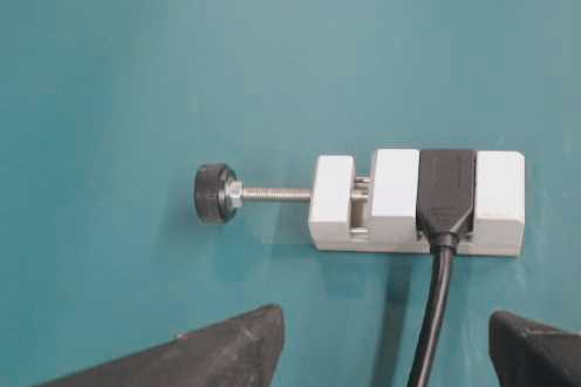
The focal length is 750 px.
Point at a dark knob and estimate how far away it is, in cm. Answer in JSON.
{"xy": [212, 178], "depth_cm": 23.0}
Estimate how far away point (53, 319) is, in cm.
23.9
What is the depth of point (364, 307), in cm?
23.1
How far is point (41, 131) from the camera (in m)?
0.278
